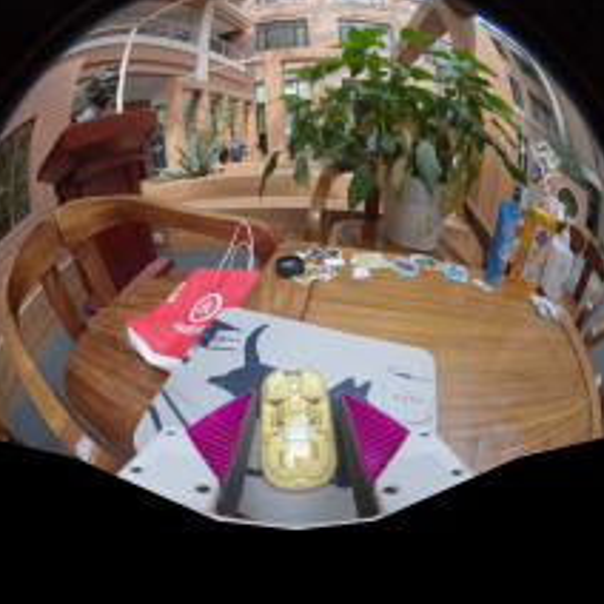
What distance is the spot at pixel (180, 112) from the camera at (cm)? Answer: 346.7 cm
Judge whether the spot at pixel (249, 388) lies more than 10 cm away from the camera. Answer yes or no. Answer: yes
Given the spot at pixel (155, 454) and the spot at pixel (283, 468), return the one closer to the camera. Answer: the spot at pixel (155, 454)
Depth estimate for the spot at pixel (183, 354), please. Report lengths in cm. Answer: 39.3 cm
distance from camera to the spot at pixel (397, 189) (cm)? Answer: 66.7 cm
